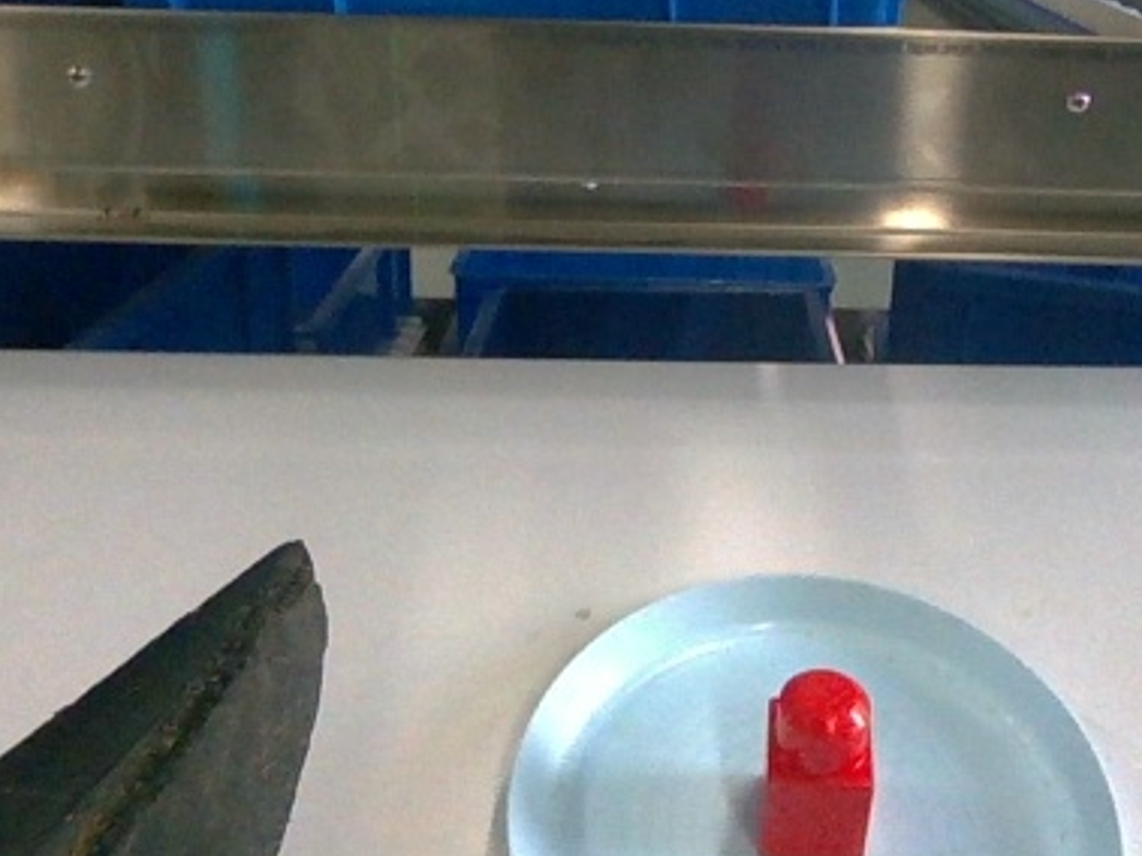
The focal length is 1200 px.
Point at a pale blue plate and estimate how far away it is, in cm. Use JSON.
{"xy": [998, 779], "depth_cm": 38.5}
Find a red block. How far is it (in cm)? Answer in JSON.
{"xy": [818, 767], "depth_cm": 34.5}
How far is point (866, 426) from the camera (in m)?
0.562
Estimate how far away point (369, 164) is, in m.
0.506
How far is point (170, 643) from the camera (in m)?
0.082
